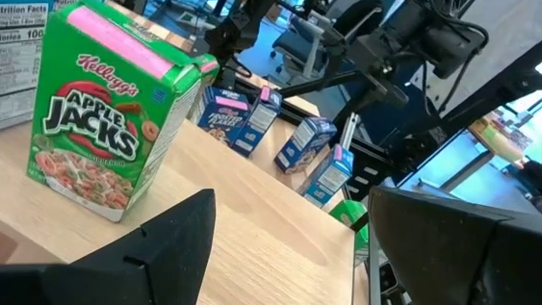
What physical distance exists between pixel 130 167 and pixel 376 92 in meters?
0.48

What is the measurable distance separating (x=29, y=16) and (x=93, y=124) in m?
0.08

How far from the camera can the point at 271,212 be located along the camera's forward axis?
323mm

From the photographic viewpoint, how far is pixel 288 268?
28.0cm

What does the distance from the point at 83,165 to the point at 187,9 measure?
287.4 centimetres

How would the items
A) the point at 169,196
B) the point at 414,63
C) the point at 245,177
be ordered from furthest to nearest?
the point at 414,63 > the point at 245,177 > the point at 169,196

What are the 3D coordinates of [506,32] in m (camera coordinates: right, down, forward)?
(1.977, -1.010, 2.629)

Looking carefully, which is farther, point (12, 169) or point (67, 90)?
point (12, 169)

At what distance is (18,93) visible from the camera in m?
0.21

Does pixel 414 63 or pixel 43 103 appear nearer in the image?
pixel 43 103

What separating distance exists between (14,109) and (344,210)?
15.89 inches

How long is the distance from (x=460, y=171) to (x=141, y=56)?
3.89 metres

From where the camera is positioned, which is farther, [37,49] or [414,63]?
[414,63]

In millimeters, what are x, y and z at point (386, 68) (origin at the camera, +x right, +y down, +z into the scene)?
(197, -144, 536)

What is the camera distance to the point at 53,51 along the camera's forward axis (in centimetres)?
15.5

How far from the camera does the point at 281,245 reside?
29.7 cm

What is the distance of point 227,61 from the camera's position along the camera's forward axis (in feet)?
2.30

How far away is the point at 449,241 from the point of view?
68 millimetres

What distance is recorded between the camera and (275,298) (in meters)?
0.25

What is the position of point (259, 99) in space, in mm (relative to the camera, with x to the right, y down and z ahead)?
(-21, -96, 565)

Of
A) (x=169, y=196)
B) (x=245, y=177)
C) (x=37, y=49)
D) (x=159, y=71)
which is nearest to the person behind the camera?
(x=159, y=71)

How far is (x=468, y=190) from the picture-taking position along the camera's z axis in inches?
135.58

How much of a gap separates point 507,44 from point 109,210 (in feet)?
10.95
